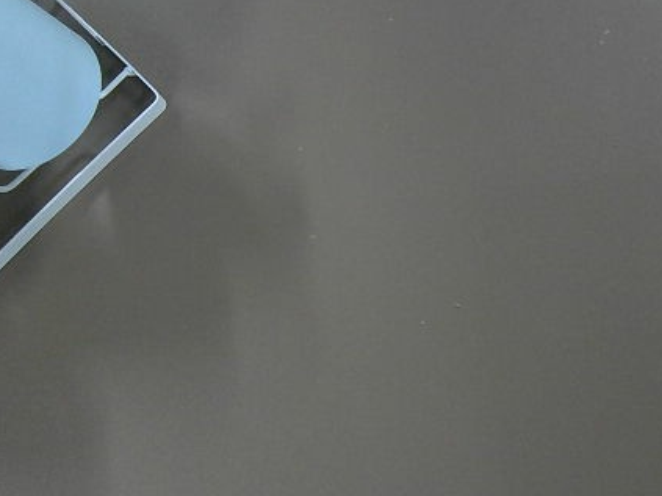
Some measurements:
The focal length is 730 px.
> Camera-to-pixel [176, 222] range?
roughly 0.411m
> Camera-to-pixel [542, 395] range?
roughly 0.380m
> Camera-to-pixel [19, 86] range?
roughly 0.309m
